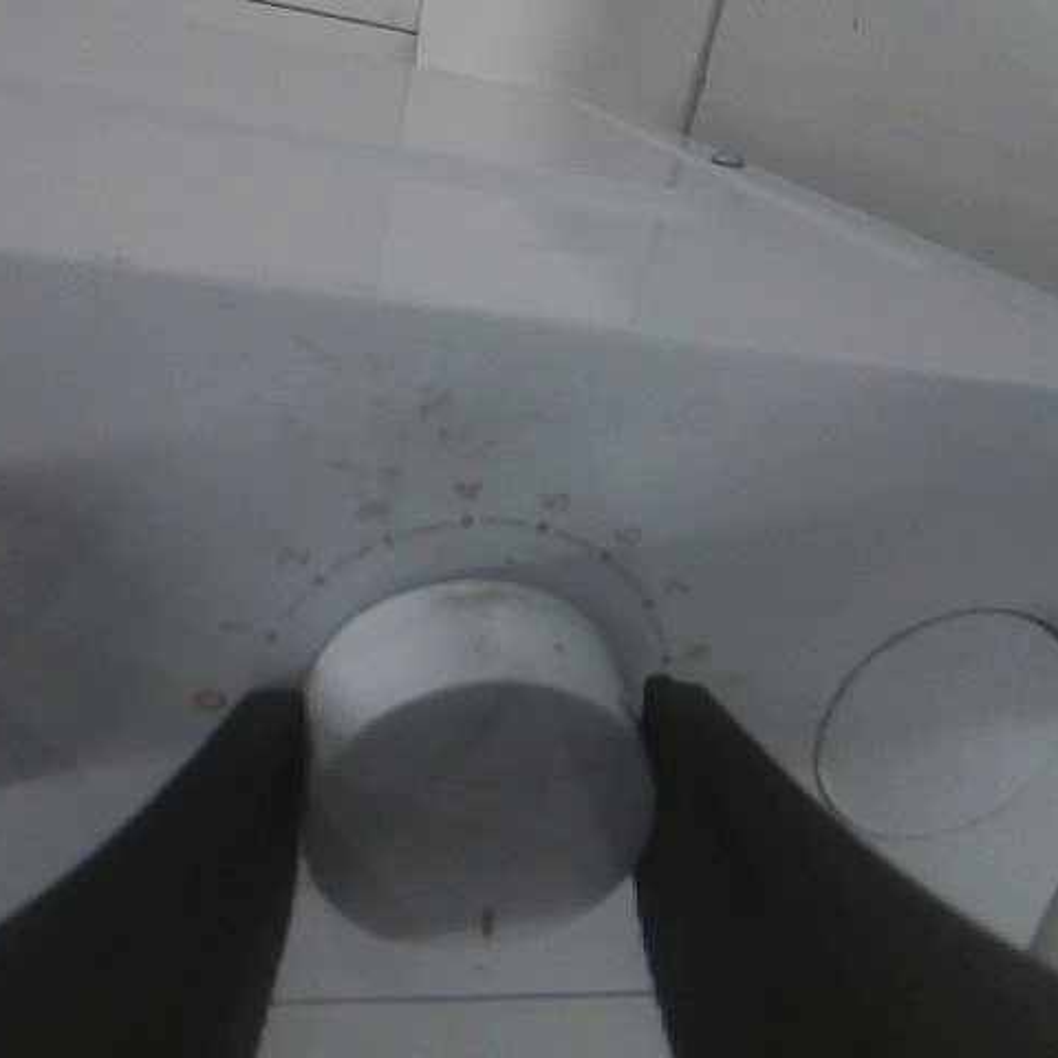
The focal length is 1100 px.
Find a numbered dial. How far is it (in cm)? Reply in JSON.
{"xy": [470, 803], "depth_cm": 10.7}
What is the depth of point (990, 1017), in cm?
6.3
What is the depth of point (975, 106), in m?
0.220
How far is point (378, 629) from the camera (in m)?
0.113
